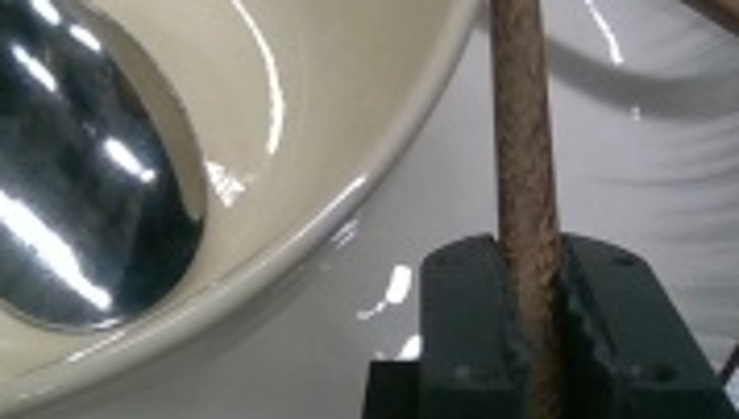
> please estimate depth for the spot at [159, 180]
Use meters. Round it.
0.13 m from the camera.
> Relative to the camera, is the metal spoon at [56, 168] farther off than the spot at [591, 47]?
nope
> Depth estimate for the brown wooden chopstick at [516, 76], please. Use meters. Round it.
Around 0.12 m.
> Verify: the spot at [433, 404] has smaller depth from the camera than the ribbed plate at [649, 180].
yep
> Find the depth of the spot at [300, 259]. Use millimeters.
I'd say 81 mm.
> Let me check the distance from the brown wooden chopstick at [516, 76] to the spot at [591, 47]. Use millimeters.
Roughly 51 mm.
